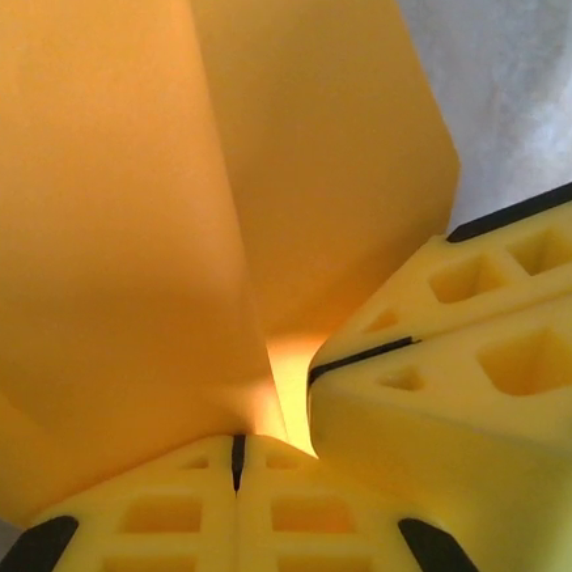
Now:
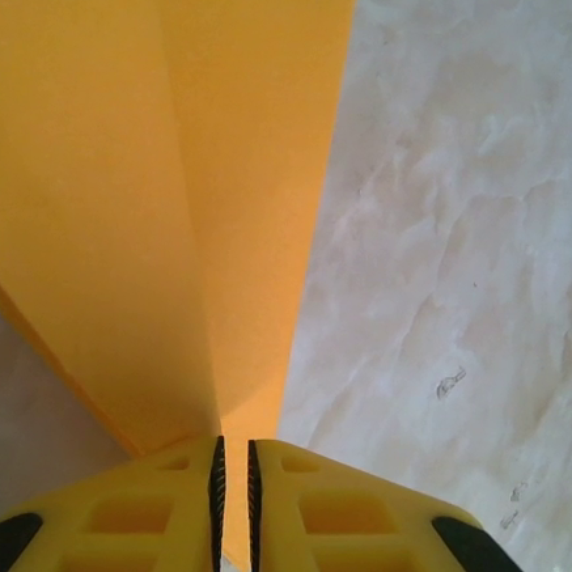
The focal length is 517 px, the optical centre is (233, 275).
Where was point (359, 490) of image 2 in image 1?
on the gripper
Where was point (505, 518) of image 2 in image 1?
out of view
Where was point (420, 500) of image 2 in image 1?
on the gripper
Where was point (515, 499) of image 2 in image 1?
out of view
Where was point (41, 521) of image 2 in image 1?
on the gripper
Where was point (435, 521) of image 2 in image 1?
on the gripper
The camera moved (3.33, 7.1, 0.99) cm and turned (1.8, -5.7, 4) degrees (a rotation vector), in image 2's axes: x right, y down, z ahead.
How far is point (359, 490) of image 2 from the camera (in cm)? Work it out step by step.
In image 1: it moves with the camera, so can't triangulate
Depth ~ 7.0 cm
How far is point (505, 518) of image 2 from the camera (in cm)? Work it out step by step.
In image 1: out of view, so can't triangulate
Depth ~ 18.6 cm
